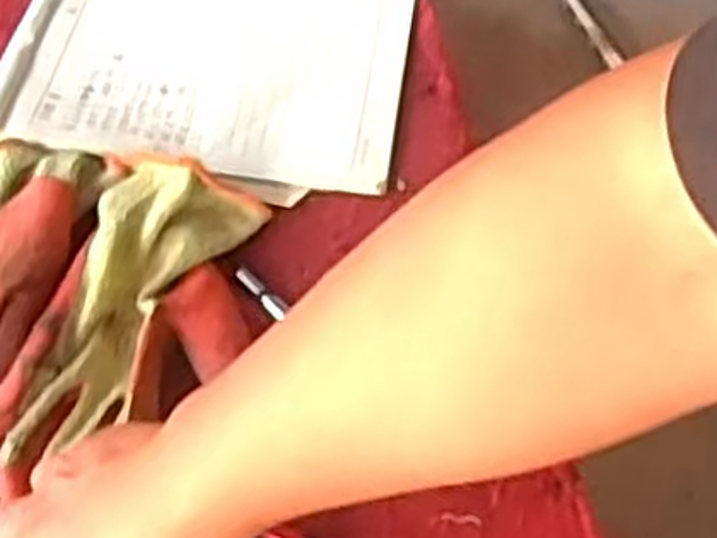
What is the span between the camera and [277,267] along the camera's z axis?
687 millimetres

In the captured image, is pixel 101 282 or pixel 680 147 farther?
pixel 101 282

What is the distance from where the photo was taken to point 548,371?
0.340 meters

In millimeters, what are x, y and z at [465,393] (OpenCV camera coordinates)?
(32, 38, 355)

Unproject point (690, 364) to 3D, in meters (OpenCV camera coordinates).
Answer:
(0.093, 0.026, 0.329)

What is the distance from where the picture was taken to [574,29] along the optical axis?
6.266 feet

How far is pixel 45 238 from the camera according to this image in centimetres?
64.0

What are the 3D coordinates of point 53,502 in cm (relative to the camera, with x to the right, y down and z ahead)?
(-13.5, 10.3, 51.3)

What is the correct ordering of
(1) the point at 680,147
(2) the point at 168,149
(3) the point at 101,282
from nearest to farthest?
(1) the point at 680,147, (3) the point at 101,282, (2) the point at 168,149

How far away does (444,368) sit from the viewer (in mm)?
354

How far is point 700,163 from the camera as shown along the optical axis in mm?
285

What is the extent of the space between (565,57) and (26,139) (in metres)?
1.360

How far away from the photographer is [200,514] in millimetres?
440

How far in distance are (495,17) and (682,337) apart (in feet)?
5.458

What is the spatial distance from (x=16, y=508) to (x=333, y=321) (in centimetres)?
25.0

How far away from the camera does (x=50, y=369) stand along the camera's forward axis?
0.616 meters

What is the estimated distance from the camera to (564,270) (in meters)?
0.323

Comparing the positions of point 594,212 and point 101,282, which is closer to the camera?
point 594,212

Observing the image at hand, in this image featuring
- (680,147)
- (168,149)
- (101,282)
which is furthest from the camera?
(168,149)

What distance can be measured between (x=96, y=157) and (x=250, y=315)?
148 mm

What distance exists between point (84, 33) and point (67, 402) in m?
0.282

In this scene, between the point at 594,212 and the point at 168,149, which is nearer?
the point at 594,212

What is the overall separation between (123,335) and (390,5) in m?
0.293
